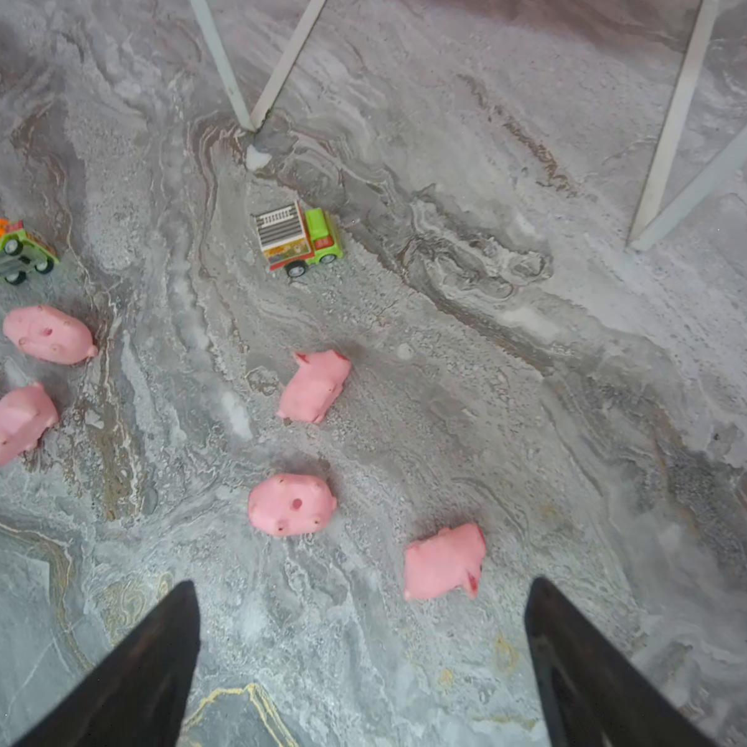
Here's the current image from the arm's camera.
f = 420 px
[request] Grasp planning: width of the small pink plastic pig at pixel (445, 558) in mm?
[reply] 39
